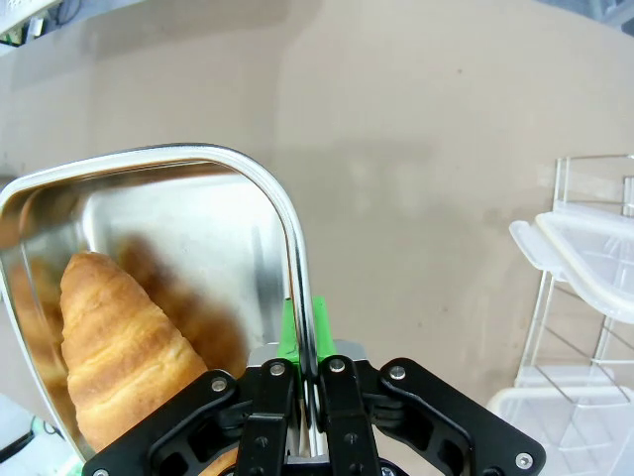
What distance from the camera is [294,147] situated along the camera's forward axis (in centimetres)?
30.5

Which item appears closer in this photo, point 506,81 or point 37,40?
point 506,81

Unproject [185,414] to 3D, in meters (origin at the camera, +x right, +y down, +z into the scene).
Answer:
(-0.036, 0.046, 0.087)

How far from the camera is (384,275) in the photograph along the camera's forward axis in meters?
0.31

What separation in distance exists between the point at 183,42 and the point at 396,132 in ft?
0.75

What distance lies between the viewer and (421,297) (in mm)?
305

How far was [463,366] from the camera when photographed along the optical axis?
1.008 feet

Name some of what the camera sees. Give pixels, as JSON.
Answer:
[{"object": "croissant", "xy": [123, 357]}]

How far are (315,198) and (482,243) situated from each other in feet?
0.49

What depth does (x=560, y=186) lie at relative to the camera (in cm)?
27.1

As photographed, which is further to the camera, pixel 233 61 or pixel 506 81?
pixel 233 61

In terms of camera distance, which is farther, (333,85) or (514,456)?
(333,85)

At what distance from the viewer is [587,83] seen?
25.1cm

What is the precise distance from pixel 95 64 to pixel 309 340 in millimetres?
405

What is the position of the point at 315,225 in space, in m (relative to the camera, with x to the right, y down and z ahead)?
(-0.002, -0.017, 0.312)

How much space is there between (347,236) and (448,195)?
0.307ft

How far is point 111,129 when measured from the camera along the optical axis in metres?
0.33

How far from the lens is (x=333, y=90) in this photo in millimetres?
293
